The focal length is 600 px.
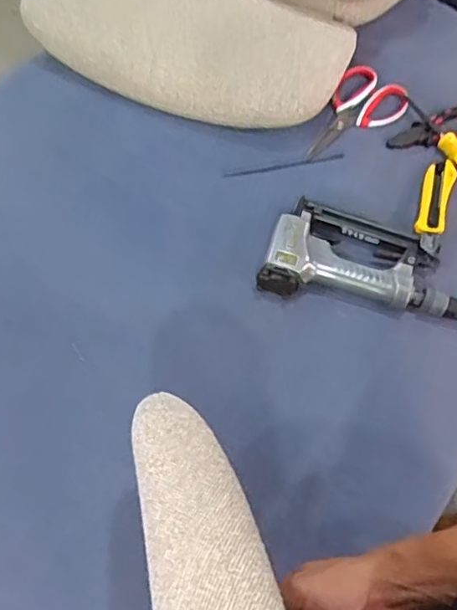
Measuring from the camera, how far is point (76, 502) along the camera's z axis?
565 millimetres

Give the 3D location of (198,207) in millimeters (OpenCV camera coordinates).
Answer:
(-37, -121, 743)

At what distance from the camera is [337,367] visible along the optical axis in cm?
66.7

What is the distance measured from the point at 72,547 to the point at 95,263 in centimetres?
30.9

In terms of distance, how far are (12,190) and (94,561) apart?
0.43 meters

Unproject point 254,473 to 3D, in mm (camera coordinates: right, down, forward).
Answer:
(26, 170, 595)

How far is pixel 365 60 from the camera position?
0.90 meters

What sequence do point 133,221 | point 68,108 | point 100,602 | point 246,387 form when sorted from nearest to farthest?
point 100,602 < point 246,387 < point 133,221 < point 68,108

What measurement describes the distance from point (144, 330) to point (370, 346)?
0.841ft

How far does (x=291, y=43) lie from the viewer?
81.0 centimetres

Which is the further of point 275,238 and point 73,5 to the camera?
point 73,5

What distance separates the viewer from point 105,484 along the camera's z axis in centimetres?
57.6

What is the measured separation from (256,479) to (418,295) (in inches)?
11.03

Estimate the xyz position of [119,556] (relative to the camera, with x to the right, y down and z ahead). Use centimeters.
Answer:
(-10.1, 23.3, 54.1)

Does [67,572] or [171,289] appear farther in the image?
[171,289]

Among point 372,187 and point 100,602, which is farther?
point 372,187

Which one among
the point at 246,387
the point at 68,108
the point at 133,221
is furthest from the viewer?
the point at 68,108

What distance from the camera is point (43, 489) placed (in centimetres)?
56.9

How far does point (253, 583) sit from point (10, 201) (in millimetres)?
572

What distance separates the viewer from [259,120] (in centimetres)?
77.5

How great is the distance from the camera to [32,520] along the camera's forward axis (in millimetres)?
552

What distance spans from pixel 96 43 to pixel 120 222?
270mm

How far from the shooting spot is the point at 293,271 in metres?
0.66
